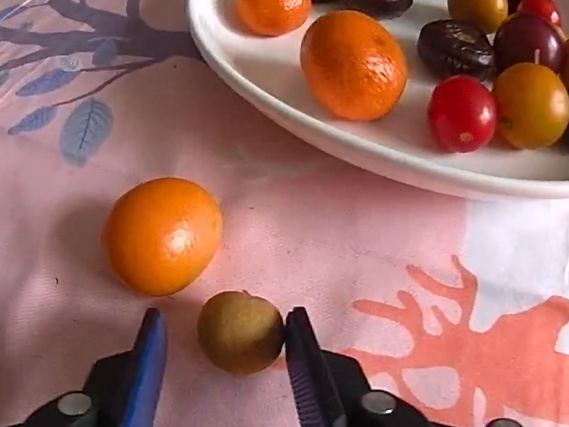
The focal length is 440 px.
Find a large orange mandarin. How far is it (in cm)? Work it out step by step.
Position in the image: (163, 229)
Opposite edges: (115, 273), (211, 195)
Size in pixels = √((211 - 115)² + (273 - 195)²) = 124 px
Physical size ≈ 3.9 cm
Distance = focal length × physical size / size in pixels = 440 × 3.9 / 124 = 13.8 cm
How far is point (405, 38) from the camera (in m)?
0.210
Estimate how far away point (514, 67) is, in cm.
14.5
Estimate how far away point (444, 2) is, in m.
0.233
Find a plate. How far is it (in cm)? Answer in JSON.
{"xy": [384, 149], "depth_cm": 12.4}
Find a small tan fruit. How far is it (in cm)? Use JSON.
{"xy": [238, 325], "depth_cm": 11.5}
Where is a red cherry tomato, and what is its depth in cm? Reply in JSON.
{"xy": [464, 110], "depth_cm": 14.3}
